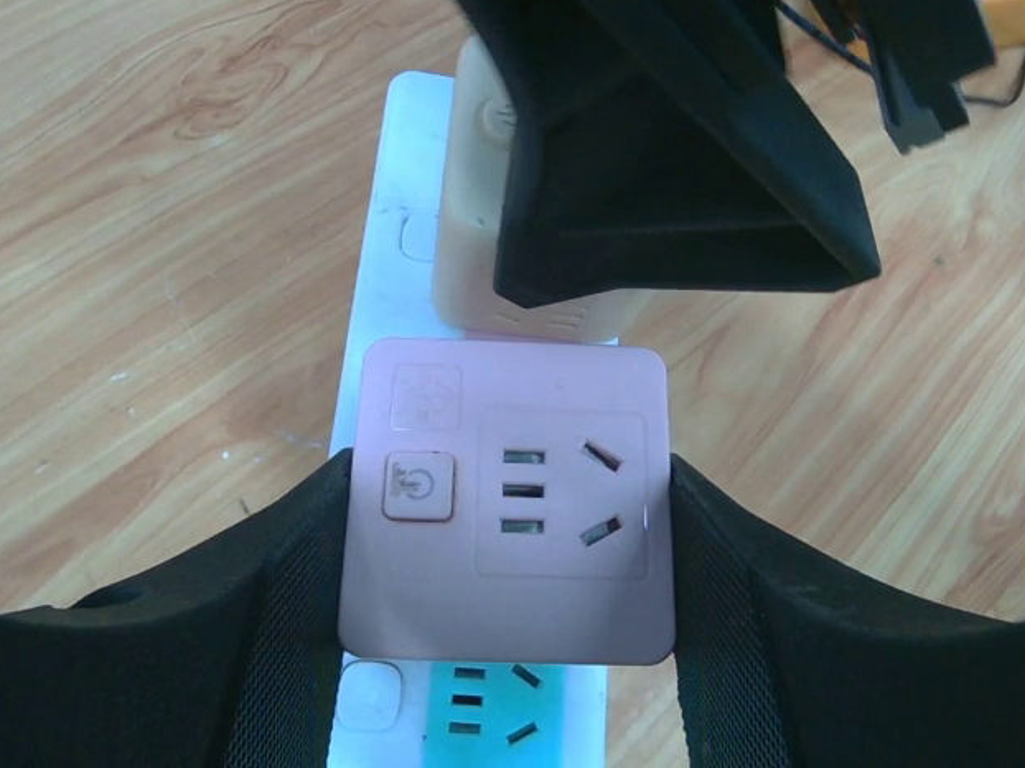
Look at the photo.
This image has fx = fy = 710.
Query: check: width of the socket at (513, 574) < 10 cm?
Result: yep
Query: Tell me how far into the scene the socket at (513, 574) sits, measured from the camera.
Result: 4.9 in or so.
